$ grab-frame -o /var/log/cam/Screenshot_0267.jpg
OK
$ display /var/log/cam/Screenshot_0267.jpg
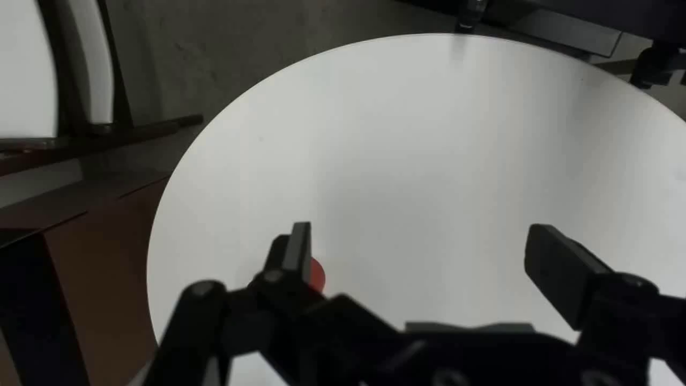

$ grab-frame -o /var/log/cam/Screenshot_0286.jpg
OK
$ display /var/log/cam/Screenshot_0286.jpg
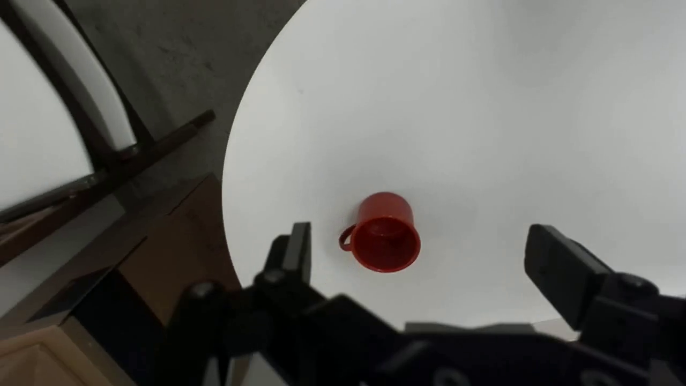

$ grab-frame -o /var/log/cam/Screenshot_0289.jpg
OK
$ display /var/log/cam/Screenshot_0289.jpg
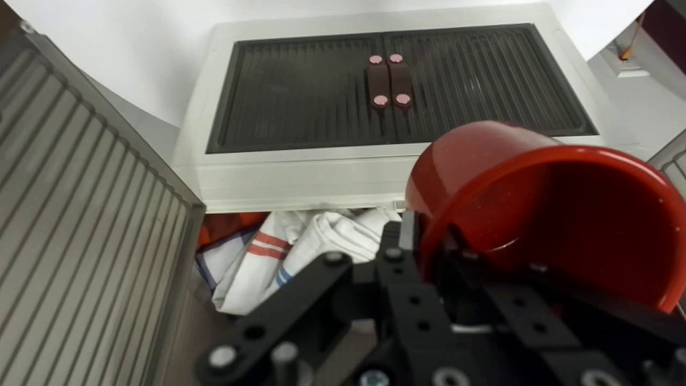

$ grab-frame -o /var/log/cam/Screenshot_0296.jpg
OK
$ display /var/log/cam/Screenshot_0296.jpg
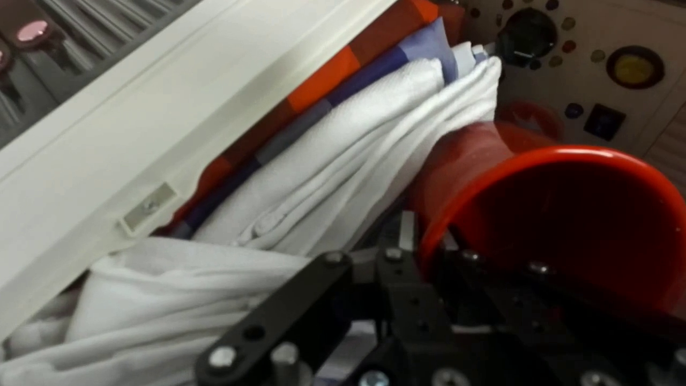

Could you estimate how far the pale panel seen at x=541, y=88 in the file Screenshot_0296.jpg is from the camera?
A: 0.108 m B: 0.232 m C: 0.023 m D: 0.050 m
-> B
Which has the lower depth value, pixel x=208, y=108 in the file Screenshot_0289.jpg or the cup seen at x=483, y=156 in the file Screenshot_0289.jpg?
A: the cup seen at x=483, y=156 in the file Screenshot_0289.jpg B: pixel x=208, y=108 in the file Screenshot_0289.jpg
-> A
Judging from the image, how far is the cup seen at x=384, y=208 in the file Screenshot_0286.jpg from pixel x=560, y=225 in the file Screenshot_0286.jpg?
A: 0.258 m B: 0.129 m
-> A
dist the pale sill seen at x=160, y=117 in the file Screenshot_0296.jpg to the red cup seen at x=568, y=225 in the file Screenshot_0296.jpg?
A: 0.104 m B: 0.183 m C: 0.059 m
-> B
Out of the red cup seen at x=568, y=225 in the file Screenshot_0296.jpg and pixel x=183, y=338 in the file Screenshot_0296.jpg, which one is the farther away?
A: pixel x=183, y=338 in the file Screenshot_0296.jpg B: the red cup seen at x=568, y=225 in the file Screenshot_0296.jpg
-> B
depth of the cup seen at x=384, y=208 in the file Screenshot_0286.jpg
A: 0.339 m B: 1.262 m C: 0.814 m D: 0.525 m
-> D
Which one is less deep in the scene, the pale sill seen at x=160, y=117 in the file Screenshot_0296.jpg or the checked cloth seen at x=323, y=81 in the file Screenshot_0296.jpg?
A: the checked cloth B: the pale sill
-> B
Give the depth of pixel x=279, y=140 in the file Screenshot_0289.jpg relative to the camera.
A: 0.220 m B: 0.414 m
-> B
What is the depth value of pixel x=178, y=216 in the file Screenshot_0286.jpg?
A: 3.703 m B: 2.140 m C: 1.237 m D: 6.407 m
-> C
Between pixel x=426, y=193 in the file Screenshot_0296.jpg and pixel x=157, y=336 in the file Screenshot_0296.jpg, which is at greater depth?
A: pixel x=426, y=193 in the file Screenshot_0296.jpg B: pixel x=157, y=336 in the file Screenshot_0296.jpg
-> A
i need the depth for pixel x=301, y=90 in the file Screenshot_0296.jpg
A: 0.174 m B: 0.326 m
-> A
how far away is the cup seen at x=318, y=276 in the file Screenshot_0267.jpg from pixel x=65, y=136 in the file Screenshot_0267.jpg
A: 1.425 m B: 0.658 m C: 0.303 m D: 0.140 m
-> B
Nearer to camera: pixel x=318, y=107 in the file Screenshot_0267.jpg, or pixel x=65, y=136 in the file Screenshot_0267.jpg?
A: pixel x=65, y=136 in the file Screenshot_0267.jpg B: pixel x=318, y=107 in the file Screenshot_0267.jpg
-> B
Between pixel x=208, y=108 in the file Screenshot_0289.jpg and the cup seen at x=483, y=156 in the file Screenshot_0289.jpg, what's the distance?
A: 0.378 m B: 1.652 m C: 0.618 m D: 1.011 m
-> A
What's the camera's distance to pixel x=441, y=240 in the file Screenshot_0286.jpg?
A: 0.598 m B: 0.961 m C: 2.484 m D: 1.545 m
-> A
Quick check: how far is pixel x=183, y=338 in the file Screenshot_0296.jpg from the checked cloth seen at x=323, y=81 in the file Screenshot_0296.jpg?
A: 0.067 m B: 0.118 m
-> B
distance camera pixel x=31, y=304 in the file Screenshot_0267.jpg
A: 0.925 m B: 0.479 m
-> A
